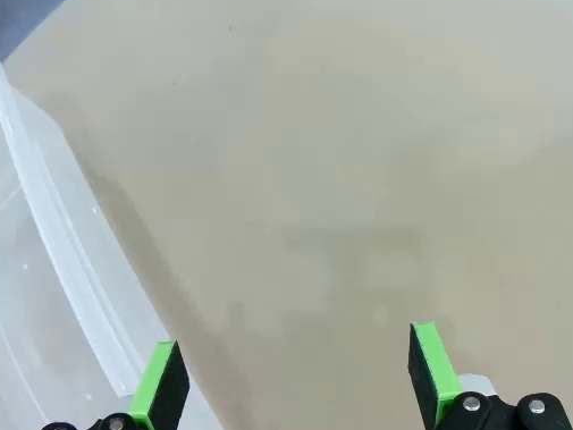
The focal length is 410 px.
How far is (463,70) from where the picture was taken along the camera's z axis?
250 millimetres

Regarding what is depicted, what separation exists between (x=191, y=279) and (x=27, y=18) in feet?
5.267

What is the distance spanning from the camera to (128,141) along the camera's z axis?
28.0 cm

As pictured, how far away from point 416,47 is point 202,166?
16.8 centimetres

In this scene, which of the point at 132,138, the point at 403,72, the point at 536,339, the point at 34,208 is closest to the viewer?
the point at 34,208

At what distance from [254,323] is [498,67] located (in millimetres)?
238

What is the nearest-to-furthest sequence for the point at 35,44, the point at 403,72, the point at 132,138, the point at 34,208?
the point at 34,208 → the point at 403,72 → the point at 132,138 → the point at 35,44

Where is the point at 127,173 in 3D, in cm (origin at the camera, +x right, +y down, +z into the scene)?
(-11.2, -3.0, 27.6)

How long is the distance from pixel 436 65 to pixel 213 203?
0.577 feet

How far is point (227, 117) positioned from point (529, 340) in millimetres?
246

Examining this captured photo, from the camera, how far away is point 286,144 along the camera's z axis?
0.261 meters

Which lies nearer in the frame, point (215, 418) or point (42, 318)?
point (215, 418)

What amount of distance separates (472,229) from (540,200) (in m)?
0.053

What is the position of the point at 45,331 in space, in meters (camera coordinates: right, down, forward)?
(-0.185, 0.089, 0.270)

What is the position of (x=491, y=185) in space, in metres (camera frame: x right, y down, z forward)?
(0.129, -0.019, 0.237)

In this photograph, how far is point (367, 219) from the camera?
9.72 inches

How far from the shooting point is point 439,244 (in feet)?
0.780

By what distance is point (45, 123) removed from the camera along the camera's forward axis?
0.262 meters

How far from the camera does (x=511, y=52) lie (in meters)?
0.247

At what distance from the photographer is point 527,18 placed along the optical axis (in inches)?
9.76

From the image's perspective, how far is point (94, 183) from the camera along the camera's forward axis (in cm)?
28.0

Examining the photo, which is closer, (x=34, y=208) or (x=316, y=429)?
(x=34, y=208)

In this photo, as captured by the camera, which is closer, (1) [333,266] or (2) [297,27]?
(1) [333,266]
